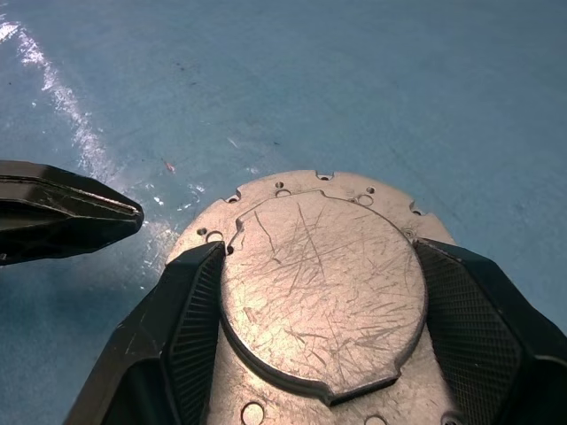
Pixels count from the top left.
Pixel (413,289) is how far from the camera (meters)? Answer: approx. 0.090 m
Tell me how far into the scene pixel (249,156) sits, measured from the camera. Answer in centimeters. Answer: approx. 18.7 cm
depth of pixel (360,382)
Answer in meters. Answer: approx. 0.076 m
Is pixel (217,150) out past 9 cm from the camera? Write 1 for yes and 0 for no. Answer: 1
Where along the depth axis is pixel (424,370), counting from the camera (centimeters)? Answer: approx. 8.2 cm
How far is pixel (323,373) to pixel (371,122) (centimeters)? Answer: approx. 15.9 cm
